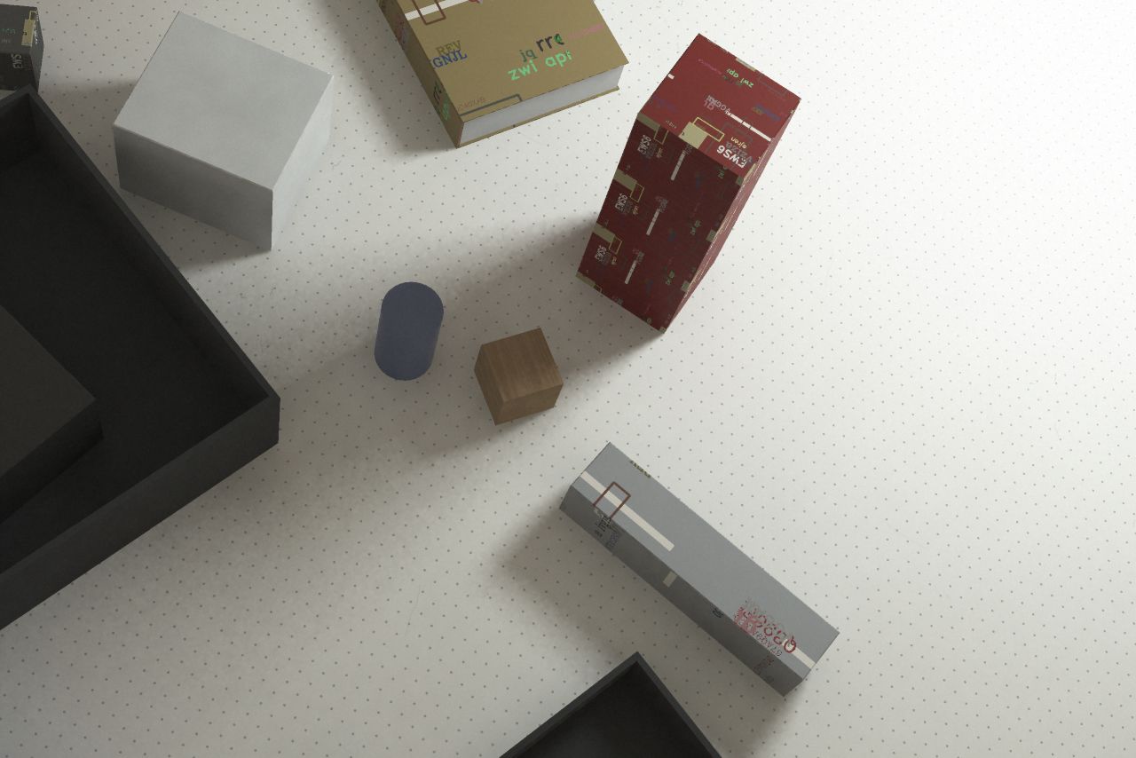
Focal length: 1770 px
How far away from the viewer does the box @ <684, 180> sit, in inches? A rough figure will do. Maybe 41 in.
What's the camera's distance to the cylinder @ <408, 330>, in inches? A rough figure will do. About 43 in from the camera.
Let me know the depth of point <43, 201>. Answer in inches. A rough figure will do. Point <43, 201> sits about 45 in away.
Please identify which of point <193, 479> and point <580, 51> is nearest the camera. That's point <193, 479>.
